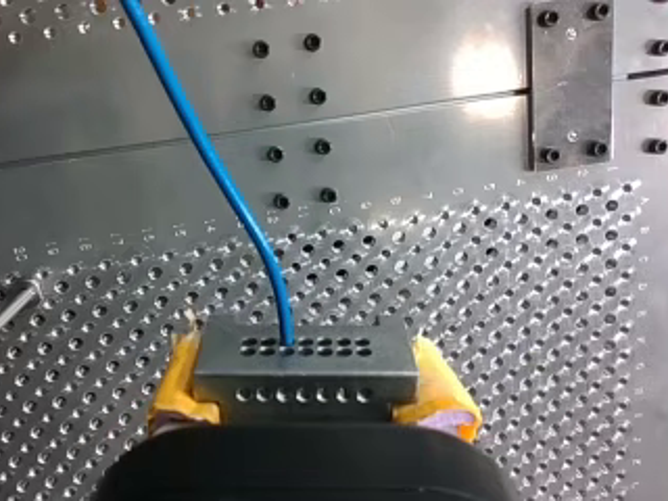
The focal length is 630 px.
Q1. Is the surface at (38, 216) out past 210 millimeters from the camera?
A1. yes

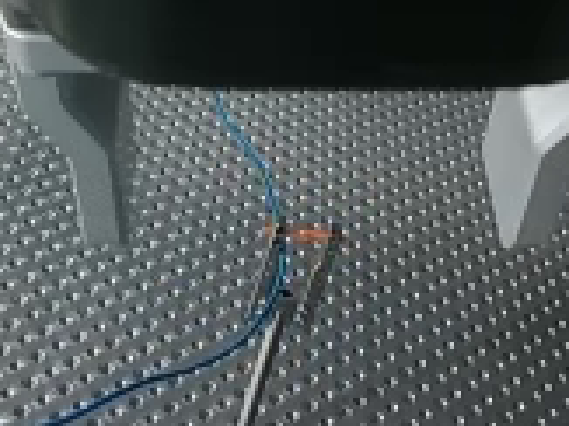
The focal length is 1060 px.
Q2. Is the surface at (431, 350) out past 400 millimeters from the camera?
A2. yes

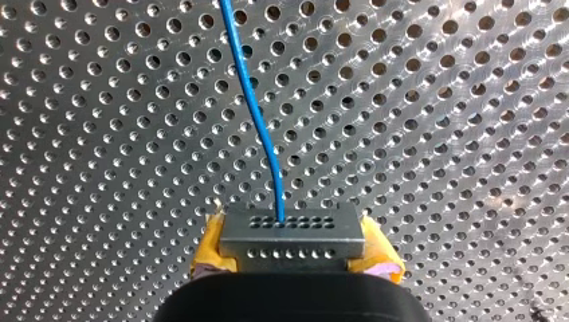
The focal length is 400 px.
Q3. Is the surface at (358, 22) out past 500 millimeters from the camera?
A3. no

